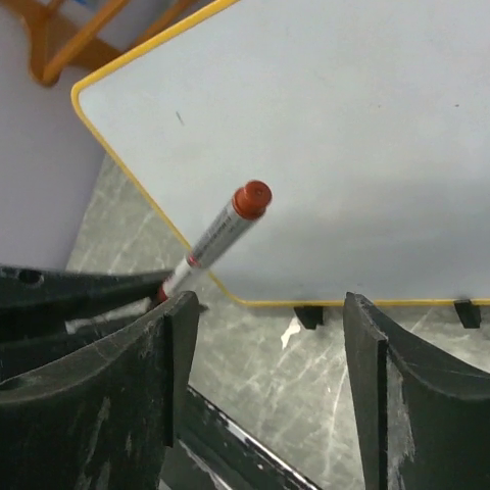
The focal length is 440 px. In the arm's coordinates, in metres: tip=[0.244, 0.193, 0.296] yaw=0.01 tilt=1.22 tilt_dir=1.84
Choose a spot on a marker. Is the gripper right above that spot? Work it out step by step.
Marker: pixel (245, 208)
Going straight down, the gripper lands at: (478, 338)
Error right in the image ≈ 0.010 m (measured in the arm's xy plane; from this camera angle, the point appears left of the landing spot)
Error up in the image ≈ 0.023 m
Image right, in the arm's axes = (cos(yaw), sin(yaw)) = (cos(0.01), sin(0.01)) = (1.000, 0.010)
Image up, in the arm's axes = (-sin(yaw), cos(yaw)) = (-0.010, 1.000)
Move = error right * image right + error up * image up = 0.010 * (1.000, 0.010) + 0.023 * (-0.010, 1.000) = (0.010, 0.023) m
New position = tip + move = (0.244, 0.193) + (0.010, 0.023) = (0.254, 0.216) m
Length of the move = sqrt(0.010^2 + 0.023^2) = 0.025 m
Lined up (within 0.02 m)? 0.025 >= 0.02, so no
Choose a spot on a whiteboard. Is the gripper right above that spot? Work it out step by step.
Whiteboard: pixel (377, 104)
Going straight down, the gripper lands at: (478, 338)
Error right in the image ≈ -0.003 m
Error up in the image ≈ 0.132 m
Image right, in the arm's axes = (cos(yaw), sin(yaw)) = (cos(0.01), sin(0.01)) = (1.000, 0.010)
Image up, in the arm's axes = (-sin(yaw), cos(yaw)) = (-0.010, 1.000)
Move = error right * image right + error up * image up = -0.003 * (1.000, 0.010) + 0.132 * (-0.010, 1.000) = (-0.004, 0.132) m
New position = tip + move = (0.244, 0.193) + (-0.004, 0.132) = (0.240, 0.325) m
Length of the move = sqrt((-0.004)^2 + 0.132^2) = 0.132 m
Lined up (within 0.02 m)? 0.132 >= 0.02, so no
